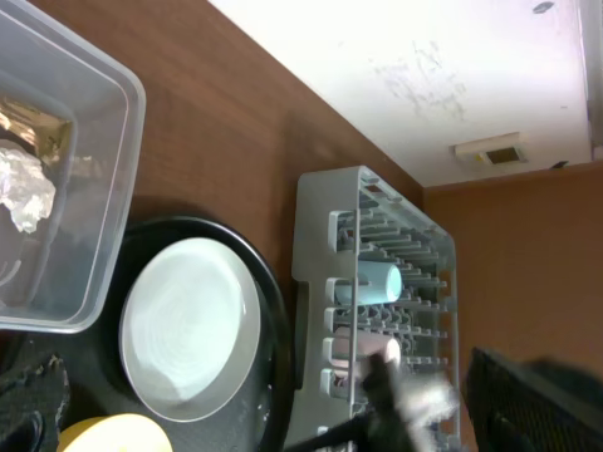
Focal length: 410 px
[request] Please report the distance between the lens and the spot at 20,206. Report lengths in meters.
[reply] The spot at 20,206 sits about 0.287 meters away.
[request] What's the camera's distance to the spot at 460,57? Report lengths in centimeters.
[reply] I'd say 61.9 centimeters.
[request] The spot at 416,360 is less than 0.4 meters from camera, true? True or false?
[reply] false
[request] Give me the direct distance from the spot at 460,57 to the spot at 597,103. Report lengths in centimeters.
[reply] It comes to 33.6 centimeters.
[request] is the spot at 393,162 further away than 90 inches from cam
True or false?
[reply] false
